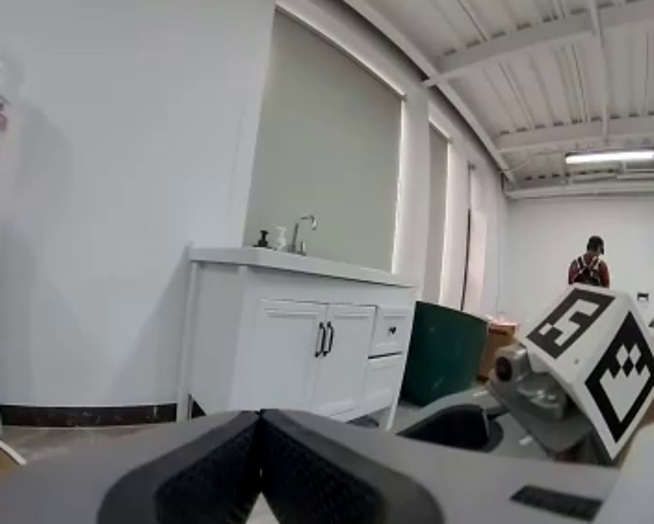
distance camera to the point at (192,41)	1.045 m.
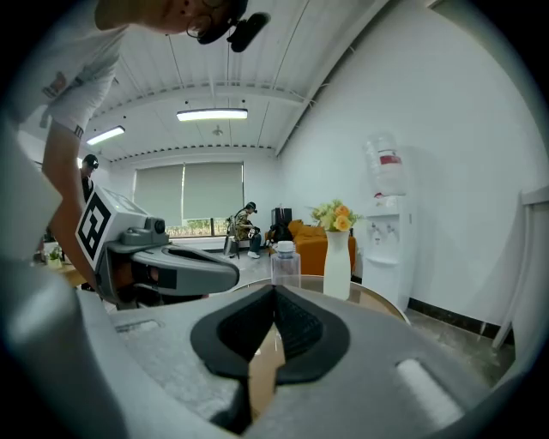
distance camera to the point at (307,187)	2.310 m.
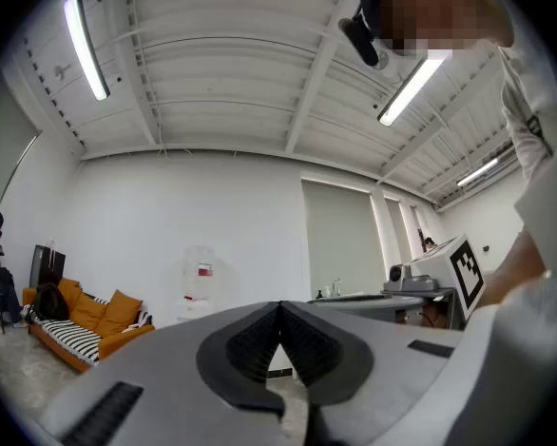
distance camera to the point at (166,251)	1.295 m.
